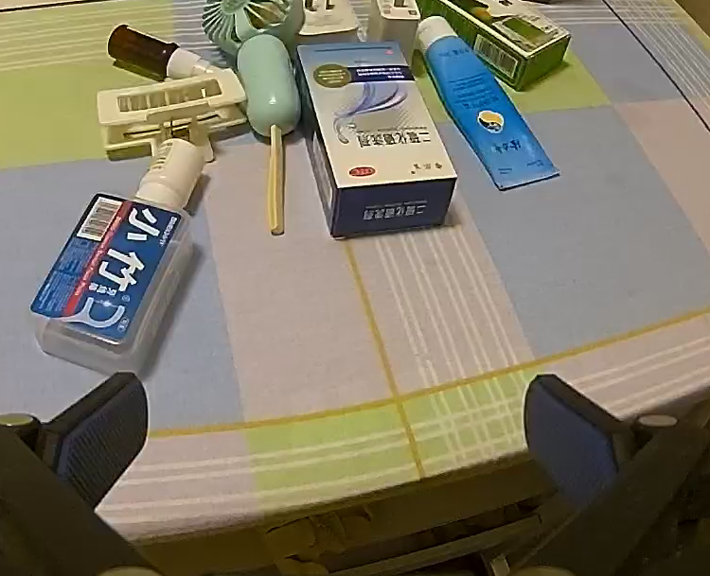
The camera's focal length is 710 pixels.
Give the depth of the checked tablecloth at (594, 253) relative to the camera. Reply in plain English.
The checked tablecloth at (594, 253) has a depth from the camera of 15.5 in.
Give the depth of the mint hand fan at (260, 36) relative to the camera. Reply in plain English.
The mint hand fan at (260, 36) has a depth from the camera of 16.4 in.
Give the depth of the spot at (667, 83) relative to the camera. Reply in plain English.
The spot at (667, 83) has a depth from the camera of 19.8 in.
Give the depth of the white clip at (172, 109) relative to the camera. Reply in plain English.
The white clip at (172, 109) has a depth from the camera of 14.7 in.
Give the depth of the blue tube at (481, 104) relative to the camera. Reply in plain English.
The blue tube at (481, 104) has a depth from the camera of 17.4 in.
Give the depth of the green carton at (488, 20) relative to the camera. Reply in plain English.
The green carton at (488, 20) has a depth from the camera of 18.3 in.
